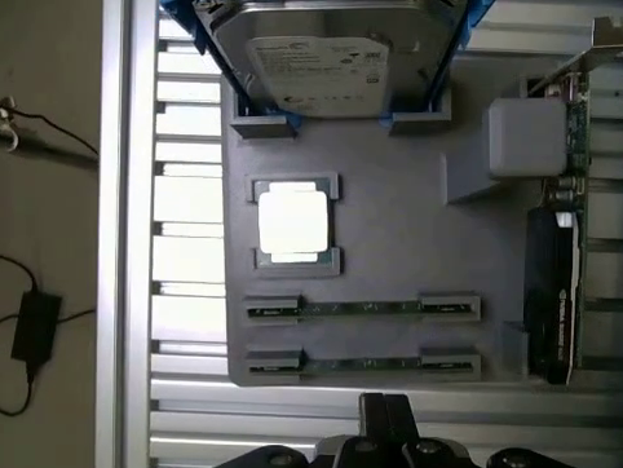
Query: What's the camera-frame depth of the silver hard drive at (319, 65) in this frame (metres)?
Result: I'd estimate 0.233 m.
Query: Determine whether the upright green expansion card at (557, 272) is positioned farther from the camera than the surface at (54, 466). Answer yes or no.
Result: no
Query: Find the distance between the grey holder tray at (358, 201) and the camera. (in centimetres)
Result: About 32.3 cm.
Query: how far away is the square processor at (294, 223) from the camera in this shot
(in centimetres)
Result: Roughly 31.3 cm from the viewpoint.
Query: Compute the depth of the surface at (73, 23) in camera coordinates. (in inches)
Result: Roughly 48.2 in from the viewpoint.
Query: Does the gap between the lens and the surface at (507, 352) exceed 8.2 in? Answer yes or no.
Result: yes
